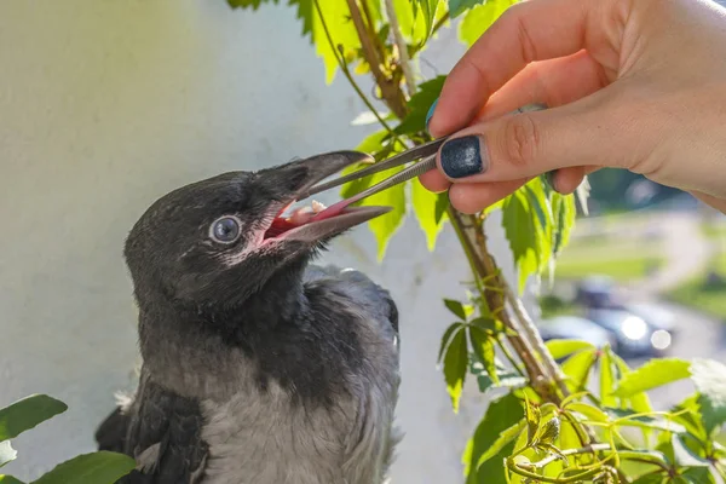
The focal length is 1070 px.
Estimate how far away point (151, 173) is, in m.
0.440
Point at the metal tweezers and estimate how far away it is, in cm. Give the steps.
Position in the image: (398, 161)
Edges: (301, 197), (546, 105)
Size in pixels = √((546 - 301)² + (197 - 105)²) = 262 px
Real size ≈ 8.3 cm
Distance = focal length · real size / size in pixels = 1070 · 8.3 / 262 = 33.9 cm
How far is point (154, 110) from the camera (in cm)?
43.7
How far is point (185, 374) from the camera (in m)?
0.366
